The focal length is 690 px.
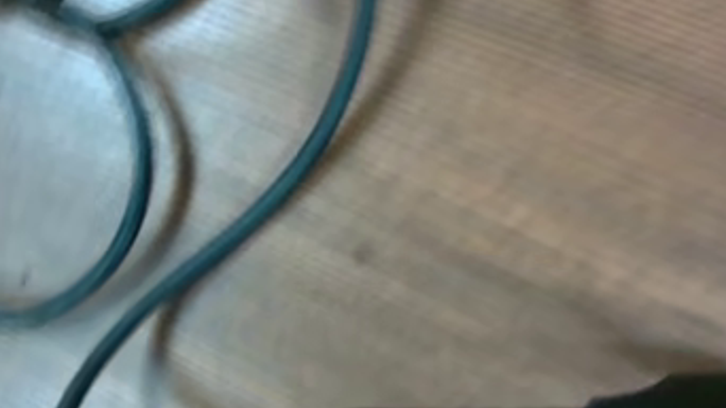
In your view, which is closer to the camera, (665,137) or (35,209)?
(665,137)

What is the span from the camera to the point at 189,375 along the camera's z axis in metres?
0.195

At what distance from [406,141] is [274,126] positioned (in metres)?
0.037

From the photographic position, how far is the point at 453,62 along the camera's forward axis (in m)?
0.185

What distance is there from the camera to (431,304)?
18.5 centimetres

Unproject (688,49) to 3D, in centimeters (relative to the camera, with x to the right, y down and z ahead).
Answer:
(7.8, -3.7, 17.6)

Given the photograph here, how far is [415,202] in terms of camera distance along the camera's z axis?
18.6 centimetres

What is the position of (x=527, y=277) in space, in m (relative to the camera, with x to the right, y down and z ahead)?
(0.042, 0.019, 0.182)

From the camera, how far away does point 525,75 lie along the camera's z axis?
182mm

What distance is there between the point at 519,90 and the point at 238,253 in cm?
8.7

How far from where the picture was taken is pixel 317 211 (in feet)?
0.623

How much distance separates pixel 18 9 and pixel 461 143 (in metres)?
0.141

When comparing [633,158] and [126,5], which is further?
[126,5]

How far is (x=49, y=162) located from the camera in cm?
20.3

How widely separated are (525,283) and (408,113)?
0.054 m

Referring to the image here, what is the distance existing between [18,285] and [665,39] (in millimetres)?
194

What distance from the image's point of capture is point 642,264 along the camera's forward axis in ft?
0.583

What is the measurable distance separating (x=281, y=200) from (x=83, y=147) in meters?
0.064

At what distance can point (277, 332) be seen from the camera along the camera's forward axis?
0.628 ft

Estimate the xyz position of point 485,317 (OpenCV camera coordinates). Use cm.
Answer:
(3.1, 3.0, 18.3)
